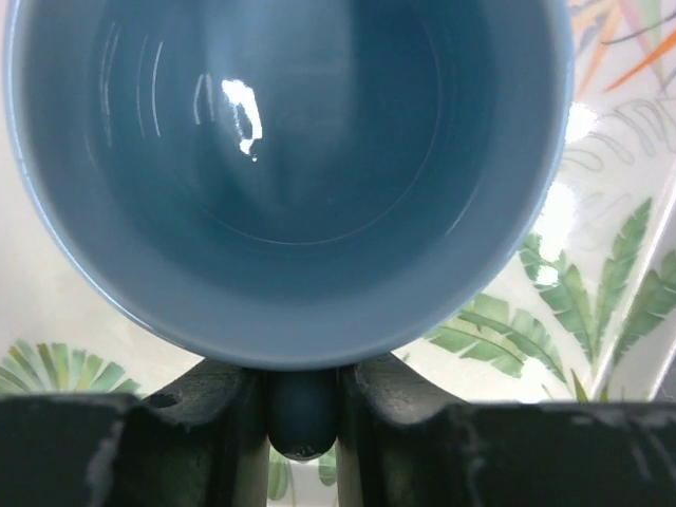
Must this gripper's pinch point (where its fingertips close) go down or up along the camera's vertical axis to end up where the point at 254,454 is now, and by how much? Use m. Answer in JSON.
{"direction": "down", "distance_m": 0.027}

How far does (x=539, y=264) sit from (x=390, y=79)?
9.7 centimetres

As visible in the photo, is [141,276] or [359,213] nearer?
[141,276]

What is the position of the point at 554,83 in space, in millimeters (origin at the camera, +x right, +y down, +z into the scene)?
(42, -33, 92)

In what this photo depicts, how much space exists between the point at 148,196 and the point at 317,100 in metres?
0.06

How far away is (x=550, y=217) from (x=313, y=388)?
4.76 inches

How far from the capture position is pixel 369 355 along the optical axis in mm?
91

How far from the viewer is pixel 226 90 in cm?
13.5

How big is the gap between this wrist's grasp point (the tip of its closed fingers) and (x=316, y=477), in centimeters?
10.0

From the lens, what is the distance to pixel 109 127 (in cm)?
10.4

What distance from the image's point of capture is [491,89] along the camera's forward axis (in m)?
0.11

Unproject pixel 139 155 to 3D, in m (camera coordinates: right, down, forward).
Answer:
(-0.051, -0.025, 0.115)

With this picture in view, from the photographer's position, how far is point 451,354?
0.635 feet

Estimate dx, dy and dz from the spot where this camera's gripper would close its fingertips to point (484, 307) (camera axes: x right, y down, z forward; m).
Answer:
(0.071, 0.003, 0.039)

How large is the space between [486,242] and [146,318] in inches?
2.76

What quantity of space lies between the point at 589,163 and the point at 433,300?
11.6 centimetres

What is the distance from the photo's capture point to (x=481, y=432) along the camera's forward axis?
0.126ft

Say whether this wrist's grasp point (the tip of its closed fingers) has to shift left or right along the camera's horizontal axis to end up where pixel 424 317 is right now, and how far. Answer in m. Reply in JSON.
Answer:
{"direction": "right", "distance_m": 0.029}

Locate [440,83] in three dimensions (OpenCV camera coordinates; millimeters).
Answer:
(28, -47, 128)

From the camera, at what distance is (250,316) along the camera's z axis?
95mm

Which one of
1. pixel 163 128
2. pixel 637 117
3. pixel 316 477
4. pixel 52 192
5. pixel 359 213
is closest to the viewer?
pixel 52 192

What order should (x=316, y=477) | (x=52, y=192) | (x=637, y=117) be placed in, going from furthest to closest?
(x=316, y=477) > (x=637, y=117) > (x=52, y=192)

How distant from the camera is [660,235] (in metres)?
0.19

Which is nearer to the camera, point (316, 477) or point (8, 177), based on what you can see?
point (8, 177)

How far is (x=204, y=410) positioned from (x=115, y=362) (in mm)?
133

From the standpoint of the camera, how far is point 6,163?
5.91 inches

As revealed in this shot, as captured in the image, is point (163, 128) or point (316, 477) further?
point (316, 477)
